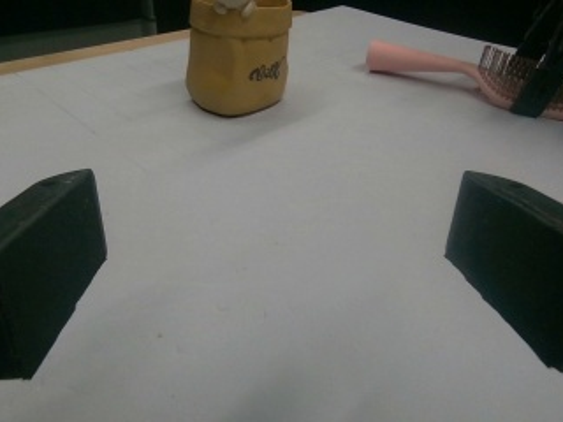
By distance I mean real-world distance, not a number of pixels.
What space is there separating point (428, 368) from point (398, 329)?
18mm

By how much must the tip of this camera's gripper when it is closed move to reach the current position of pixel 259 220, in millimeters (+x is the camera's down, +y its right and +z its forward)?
(10, -10, 100)

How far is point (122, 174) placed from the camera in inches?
9.00

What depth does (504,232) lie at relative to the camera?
80 mm

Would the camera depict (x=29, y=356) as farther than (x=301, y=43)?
No

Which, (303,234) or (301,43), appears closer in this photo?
(303,234)

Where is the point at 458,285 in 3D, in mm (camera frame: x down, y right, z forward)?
(35, 83, 184)

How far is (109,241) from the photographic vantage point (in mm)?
184

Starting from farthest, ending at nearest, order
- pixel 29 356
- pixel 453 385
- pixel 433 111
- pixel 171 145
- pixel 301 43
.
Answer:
1. pixel 301 43
2. pixel 433 111
3. pixel 171 145
4. pixel 453 385
5. pixel 29 356

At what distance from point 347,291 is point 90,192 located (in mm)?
123

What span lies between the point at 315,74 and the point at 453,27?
0.400 m

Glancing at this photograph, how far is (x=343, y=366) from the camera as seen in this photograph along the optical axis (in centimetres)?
14.5

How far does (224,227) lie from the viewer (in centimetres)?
20.0

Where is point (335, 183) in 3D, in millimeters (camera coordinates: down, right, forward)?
(-17, 33, 242)

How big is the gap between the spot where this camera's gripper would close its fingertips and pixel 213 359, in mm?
73

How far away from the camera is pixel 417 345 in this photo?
0.514 ft

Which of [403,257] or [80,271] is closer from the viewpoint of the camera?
[80,271]

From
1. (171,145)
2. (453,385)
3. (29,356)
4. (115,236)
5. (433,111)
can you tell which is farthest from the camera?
(433,111)

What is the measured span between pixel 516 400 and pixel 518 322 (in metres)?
0.089

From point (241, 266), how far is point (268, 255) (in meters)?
0.015

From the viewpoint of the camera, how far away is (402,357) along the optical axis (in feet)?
0.497

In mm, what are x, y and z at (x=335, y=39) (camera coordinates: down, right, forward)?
(-224, 69, 503)

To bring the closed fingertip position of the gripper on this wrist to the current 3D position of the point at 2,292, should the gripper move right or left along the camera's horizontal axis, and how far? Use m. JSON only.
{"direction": "left", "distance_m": 0.041}

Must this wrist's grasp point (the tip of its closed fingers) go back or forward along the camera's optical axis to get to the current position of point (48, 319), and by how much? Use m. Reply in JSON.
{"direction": "back", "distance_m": 0.040}

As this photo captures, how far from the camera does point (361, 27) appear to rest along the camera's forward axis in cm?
55.9

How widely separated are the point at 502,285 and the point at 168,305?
0.124 m

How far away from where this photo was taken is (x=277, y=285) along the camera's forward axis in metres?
0.173
